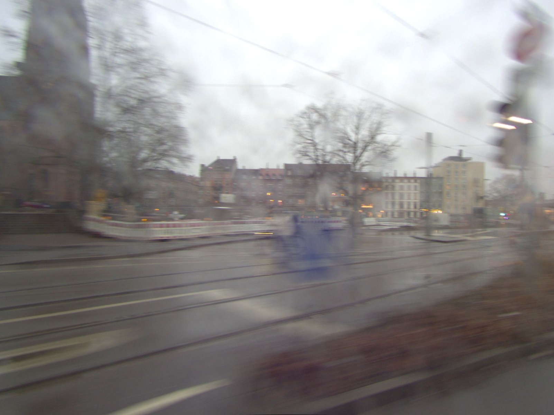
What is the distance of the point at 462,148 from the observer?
5.95 m

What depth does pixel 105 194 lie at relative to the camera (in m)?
22.2

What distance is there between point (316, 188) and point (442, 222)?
156 feet

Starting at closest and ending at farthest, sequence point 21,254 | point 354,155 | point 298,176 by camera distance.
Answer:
point 298,176, point 21,254, point 354,155

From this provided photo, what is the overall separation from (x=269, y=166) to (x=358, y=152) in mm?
33730

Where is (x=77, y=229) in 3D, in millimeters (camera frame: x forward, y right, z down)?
(22971, -13146, 1393)

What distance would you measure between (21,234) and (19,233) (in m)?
1.02

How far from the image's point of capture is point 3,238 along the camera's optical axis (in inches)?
620

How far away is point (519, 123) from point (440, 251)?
108 inches

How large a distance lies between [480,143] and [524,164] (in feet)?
2.54

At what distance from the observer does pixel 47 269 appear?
27.5ft

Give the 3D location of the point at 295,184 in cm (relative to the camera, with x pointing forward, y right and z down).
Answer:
(310, 17, -20)

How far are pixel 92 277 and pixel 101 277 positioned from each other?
0.46 m

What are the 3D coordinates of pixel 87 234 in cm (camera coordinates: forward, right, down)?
(2140, -1160, 158)

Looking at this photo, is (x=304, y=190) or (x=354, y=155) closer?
(x=304, y=190)

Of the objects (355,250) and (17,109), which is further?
(17,109)

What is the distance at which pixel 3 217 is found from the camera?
882 inches

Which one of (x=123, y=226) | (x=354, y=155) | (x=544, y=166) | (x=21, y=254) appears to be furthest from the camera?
(x=354, y=155)

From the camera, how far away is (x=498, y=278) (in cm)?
613

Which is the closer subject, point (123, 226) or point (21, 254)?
point (21, 254)

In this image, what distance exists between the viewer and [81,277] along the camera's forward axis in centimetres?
2132

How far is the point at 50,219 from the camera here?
77.7 feet

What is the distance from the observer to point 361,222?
9.04ft
